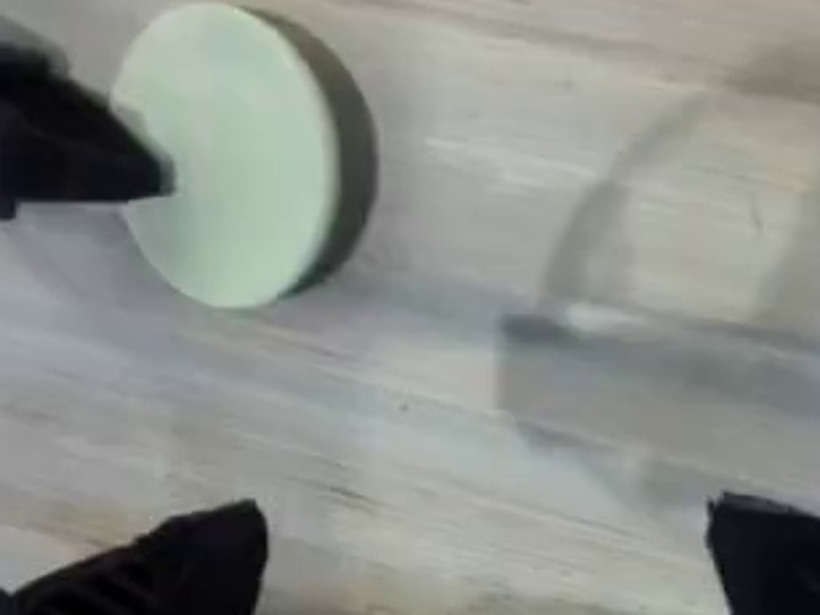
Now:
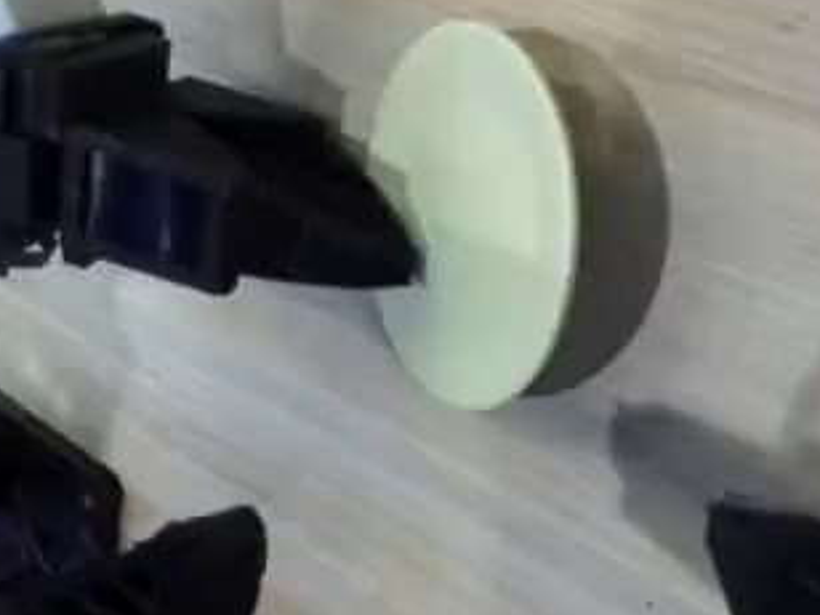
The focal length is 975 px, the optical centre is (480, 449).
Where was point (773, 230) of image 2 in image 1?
[445, 105]
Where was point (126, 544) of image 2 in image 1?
out of view
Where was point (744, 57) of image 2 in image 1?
out of view
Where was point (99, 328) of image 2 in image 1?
out of view
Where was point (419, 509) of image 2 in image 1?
[199, 388]
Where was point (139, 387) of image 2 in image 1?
out of view
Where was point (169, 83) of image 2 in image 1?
out of view
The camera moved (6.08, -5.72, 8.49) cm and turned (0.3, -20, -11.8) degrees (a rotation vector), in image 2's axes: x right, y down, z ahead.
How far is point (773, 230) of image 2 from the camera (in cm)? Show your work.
In image 1: (445, 105)
Lens distortion: small
With the camera's turn undone = (445, 105) rotated by (-0.3, 20, 11.8) degrees = (871, 126)
Disparity in y = 126 − 230 = -104 px
Pixels from centre = 126 − 449 = -323 px
Depth = (focal length × move down − pixels from centre × move ahead) ÷ disparity = (975 × (-5.72) − (-323) × 8.49) ÷ (-104) = (-5577 − (-2742.27)) ÷ (-104) = -2834.73 ÷ (-104) = 27.3 cm
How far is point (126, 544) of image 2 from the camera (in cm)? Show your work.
In image 1: out of view, so can't triangulate
Depth by eye ≈ 48.0 cm
